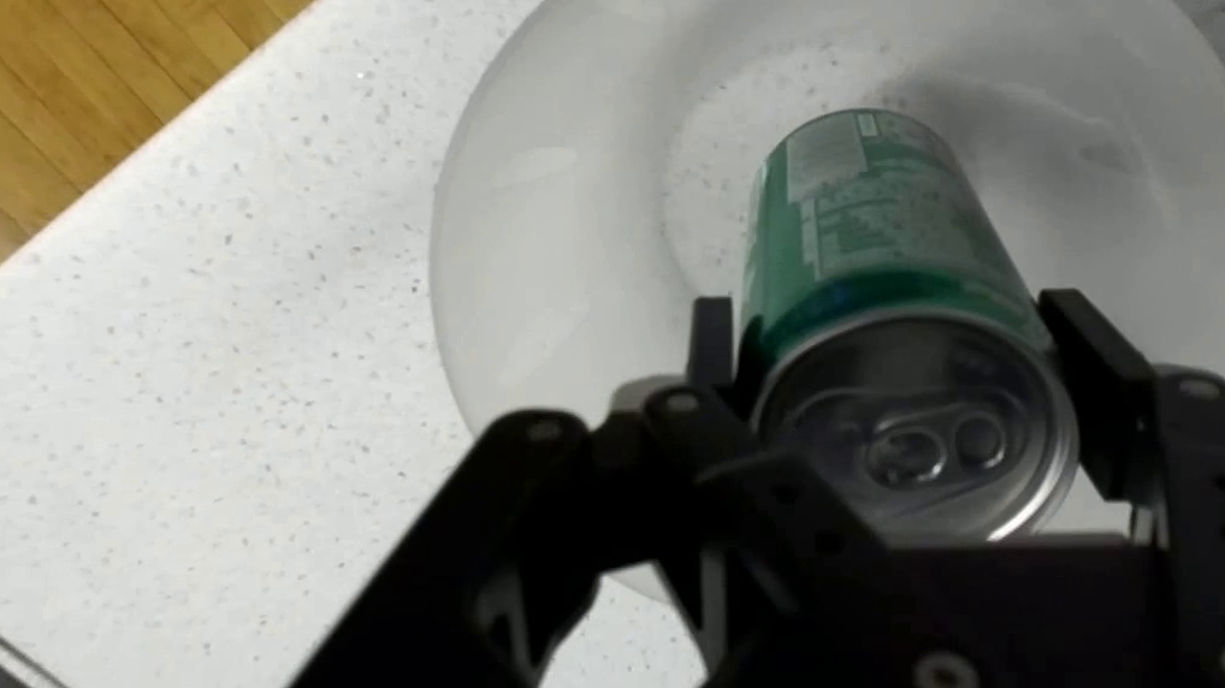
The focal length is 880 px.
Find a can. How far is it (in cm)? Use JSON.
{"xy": [897, 344], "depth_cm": 13.8}
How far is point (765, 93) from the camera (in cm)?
27.8
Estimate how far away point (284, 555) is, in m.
0.357
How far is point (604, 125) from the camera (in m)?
0.274
